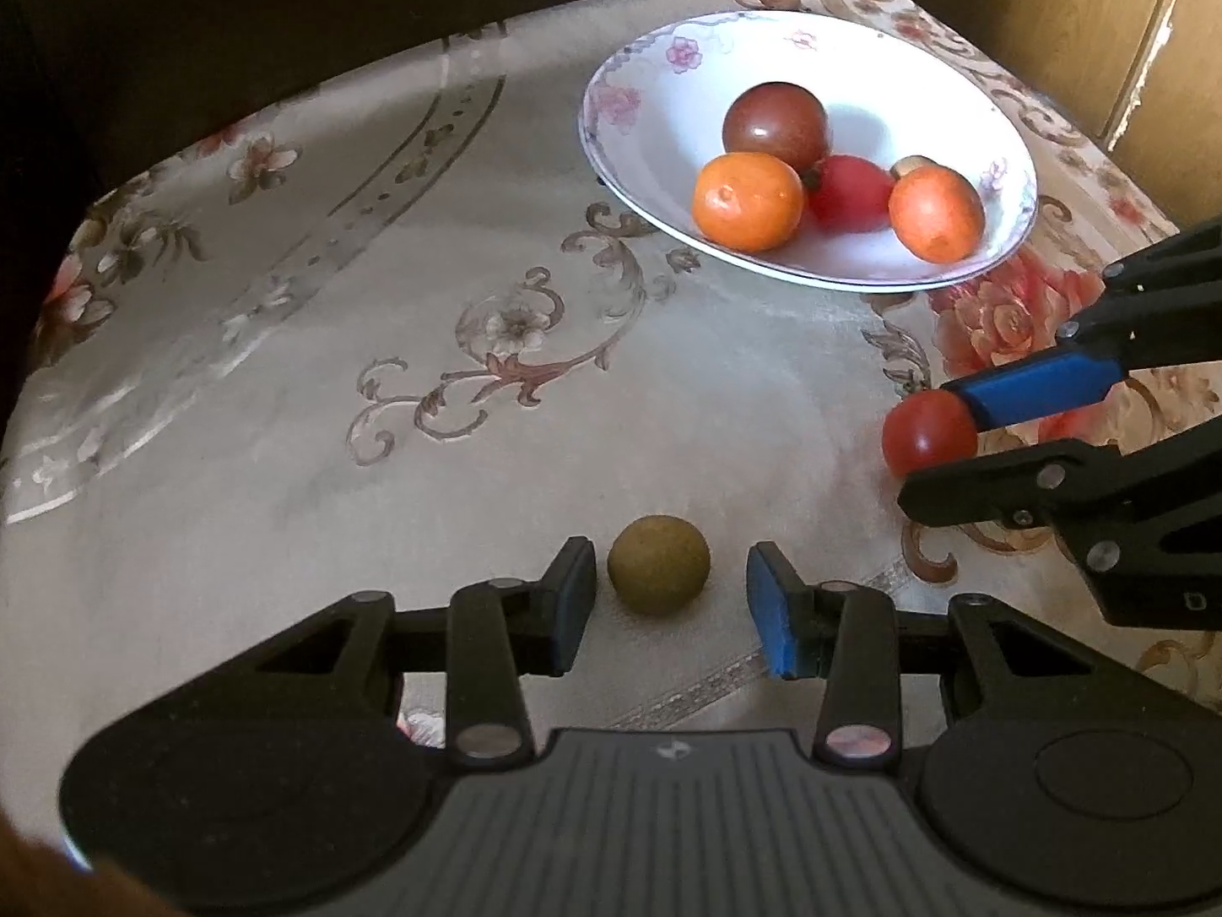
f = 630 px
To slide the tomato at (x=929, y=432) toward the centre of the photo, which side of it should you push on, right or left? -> right
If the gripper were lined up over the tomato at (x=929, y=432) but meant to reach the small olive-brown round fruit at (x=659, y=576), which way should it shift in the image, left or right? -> left
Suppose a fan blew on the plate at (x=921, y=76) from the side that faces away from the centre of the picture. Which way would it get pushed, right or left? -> left
